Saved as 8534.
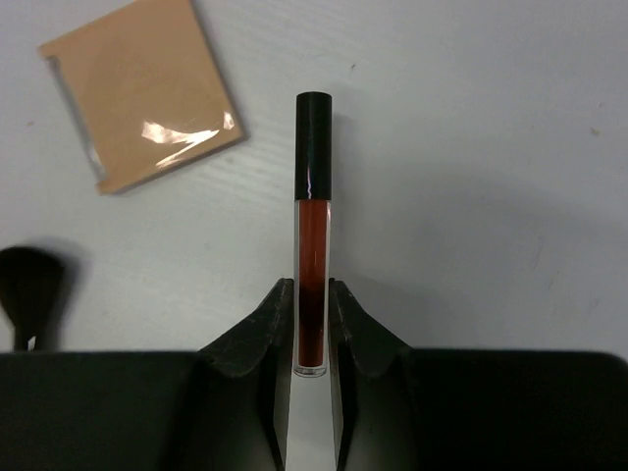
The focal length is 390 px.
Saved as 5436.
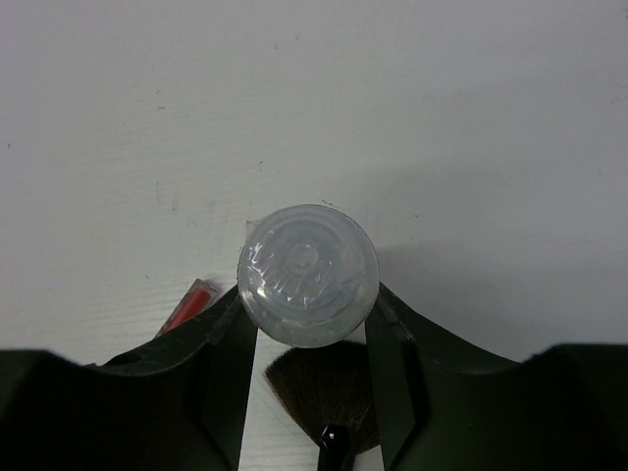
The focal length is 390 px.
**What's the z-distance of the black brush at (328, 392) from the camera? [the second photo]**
I'd say 0.184 m.

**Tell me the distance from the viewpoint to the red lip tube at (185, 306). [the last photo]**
It's 0.200 m away.

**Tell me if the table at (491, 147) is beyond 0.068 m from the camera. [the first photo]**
Yes.

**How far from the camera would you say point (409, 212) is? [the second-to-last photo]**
The depth is 0.162 m.

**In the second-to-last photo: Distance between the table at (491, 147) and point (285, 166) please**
It comes to 0.085 m.

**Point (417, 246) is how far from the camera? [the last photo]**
Point (417, 246) sits about 0.200 m away.

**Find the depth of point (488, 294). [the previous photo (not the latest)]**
Roughly 0.164 m.

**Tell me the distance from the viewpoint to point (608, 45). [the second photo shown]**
Approximately 0.209 m.

